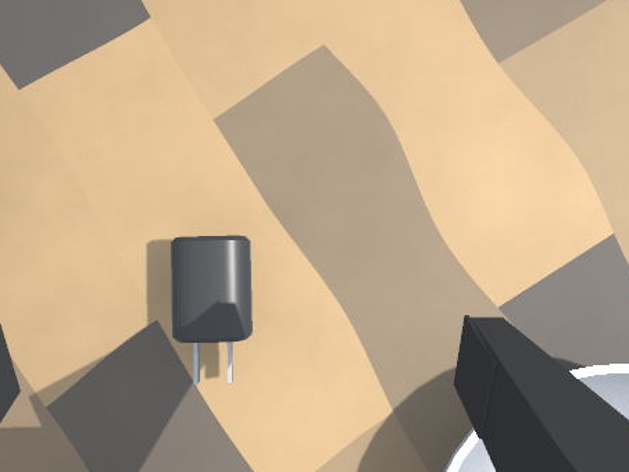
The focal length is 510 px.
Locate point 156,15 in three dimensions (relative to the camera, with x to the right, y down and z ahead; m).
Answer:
(-0.067, -0.093, 0.206)

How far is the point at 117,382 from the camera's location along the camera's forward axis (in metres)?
0.199

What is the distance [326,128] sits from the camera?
21.1cm

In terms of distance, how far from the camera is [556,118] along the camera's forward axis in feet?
0.723

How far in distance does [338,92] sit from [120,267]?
4.55 inches

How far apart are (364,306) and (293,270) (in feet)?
0.106

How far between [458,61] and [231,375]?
158 millimetres

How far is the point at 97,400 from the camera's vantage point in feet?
0.649

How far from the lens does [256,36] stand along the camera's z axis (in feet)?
0.689

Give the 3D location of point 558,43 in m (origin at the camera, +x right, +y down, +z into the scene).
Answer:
(0.103, -0.081, 0.222)

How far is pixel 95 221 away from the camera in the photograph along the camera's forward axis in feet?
0.658

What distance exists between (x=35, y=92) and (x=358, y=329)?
0.166 meters

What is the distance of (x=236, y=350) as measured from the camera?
204 mm

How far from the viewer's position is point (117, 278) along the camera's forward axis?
20.0 cm
